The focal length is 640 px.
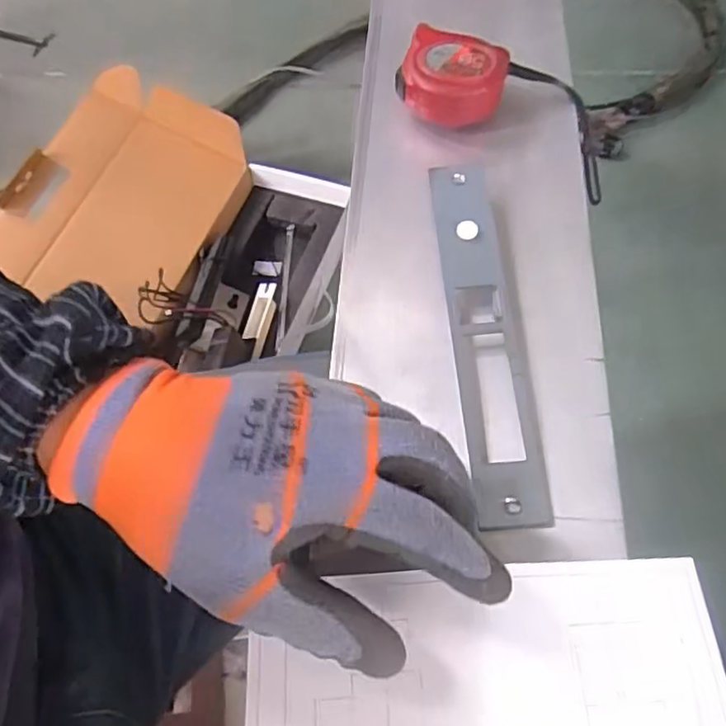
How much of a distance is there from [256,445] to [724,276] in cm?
101.6

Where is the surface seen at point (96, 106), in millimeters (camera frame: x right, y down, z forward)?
(-453, -438, 1091)

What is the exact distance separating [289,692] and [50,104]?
1.442 metres

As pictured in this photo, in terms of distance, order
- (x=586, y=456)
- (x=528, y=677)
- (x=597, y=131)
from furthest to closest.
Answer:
(x=597, y=131)
(x=586, y=456)
(x=528, y=677)

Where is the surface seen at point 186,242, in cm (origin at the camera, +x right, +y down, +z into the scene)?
(-30.6, -20.9, 110.8)

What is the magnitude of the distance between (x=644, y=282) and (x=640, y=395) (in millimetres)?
259

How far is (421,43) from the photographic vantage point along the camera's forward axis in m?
0.430

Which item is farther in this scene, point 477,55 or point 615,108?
point 615,108

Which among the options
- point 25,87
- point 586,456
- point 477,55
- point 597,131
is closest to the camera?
point 586,456

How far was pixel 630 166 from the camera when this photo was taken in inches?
45.19

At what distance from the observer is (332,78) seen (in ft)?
4.251

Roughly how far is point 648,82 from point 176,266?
986mm

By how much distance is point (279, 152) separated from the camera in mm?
1216

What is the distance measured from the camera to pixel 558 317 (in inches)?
14.59

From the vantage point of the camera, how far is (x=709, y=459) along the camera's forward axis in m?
0.876

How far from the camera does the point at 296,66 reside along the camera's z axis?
4.249 feet

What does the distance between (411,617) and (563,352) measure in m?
0.169

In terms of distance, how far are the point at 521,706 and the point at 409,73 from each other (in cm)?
37.0

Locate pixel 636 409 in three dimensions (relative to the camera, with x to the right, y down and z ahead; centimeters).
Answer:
(39.2, 6.7, 91.9)

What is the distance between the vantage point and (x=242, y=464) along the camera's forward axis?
22.7 cm

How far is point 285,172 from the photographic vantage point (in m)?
1.092

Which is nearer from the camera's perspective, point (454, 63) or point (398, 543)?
point (398, 543)
